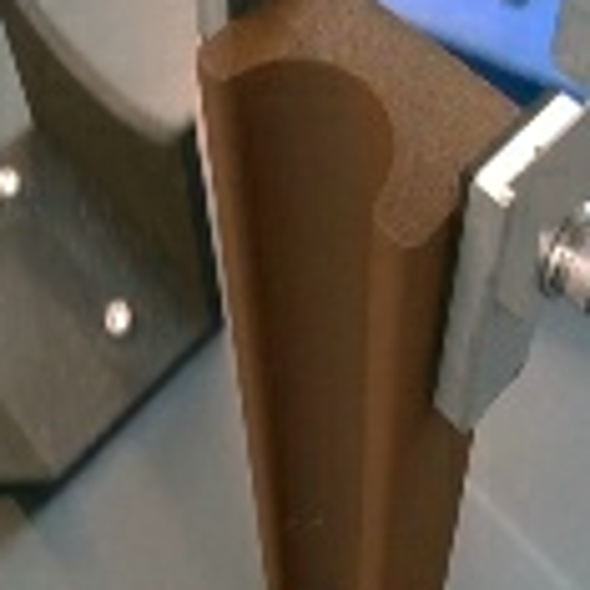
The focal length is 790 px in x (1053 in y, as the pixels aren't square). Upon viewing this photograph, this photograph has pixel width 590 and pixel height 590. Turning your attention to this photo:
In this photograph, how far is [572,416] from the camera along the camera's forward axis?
27.6cm

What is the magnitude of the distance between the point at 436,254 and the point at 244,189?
44 mm

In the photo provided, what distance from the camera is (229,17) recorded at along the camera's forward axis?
13.8cm

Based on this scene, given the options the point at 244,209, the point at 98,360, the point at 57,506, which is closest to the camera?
the point at 244,209

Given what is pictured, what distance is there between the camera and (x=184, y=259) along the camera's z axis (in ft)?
0.953

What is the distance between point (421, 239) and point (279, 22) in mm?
43

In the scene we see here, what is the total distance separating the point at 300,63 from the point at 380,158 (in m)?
0.017

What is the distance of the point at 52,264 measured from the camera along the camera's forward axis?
313 millimetres

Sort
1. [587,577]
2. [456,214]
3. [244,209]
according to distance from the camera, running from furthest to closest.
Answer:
[587,577] → [244,209] → [456,214]

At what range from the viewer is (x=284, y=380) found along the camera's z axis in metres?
0.183

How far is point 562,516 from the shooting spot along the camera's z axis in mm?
257

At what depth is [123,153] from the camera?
28.5cm

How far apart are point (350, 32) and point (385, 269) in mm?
35

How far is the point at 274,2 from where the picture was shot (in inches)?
5.46

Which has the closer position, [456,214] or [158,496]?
[456,214]

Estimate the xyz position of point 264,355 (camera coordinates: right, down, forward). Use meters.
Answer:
(-0.007, 0.010, 0.175)

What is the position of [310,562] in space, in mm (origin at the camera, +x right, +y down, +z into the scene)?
(5, 60, 231)

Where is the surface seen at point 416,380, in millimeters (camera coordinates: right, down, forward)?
(20, 11, 129)

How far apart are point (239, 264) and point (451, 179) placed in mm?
53

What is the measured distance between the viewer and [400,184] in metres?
0.115

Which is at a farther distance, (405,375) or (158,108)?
(158,108)

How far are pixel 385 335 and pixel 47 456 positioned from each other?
0.183 m

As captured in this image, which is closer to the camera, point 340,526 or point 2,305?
point 340,526
